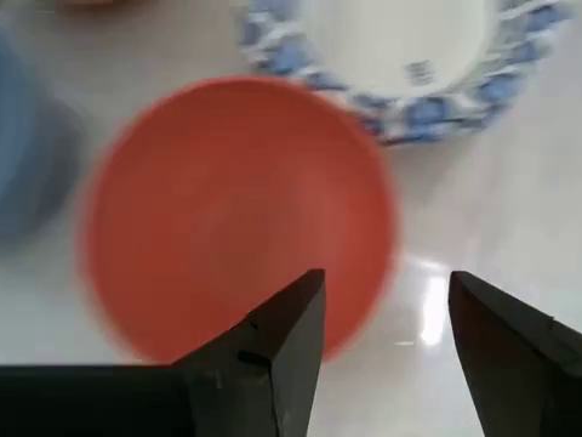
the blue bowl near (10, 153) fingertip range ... 196 mm
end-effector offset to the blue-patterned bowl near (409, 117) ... 23 mm to the right; 33 mm up; 135 mm forward
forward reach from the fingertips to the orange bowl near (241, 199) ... 155 mm
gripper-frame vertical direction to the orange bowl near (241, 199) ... down
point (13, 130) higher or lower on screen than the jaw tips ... higher
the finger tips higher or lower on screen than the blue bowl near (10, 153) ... lower
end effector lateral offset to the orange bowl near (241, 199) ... 83 mm to the left
